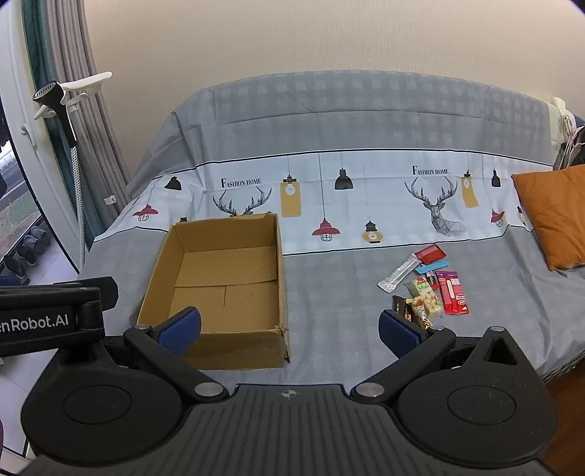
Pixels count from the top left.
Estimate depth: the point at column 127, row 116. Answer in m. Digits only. 0.951
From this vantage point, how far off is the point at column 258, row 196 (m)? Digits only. 0.840
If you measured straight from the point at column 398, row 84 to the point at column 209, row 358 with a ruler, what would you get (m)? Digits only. 0.929
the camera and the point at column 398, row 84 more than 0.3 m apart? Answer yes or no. yes
